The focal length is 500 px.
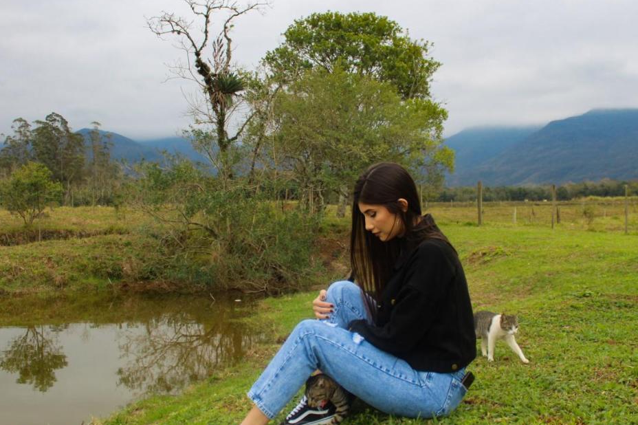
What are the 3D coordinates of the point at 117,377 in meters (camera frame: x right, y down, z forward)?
(-3.56, 2.93, 9.06)

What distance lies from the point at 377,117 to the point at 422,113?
11.1 feet

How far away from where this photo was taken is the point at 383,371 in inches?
119

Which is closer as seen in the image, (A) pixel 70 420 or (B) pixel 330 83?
(A) pixel 70 420

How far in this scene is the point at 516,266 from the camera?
1214 centimetres

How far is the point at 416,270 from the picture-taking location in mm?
2941

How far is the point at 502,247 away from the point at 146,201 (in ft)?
35.2

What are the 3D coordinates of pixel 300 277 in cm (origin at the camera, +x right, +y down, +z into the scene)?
(-58, 206, 1601)

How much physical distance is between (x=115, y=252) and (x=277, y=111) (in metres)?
7.45

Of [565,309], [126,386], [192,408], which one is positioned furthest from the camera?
[126,386]

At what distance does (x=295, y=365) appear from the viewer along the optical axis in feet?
9.98

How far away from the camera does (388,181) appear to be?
314 cm

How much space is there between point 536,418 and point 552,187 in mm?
21734

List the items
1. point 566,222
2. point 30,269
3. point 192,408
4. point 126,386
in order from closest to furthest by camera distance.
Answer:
point 192,408 → point 126,386 → point 30,269 → point 566,222

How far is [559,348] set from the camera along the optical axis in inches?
205

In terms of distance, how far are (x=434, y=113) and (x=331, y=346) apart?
2505cm

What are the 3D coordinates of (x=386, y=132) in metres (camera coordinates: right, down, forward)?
(2.66, -3.16, 19.84)

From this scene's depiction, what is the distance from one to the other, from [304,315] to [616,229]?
16.2m

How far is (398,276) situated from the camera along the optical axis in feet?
10.2

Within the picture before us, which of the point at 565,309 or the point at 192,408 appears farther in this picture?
the point at 565,309

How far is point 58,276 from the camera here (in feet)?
53.8

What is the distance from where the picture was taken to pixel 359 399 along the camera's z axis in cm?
357

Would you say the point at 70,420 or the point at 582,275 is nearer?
the point at 70,420
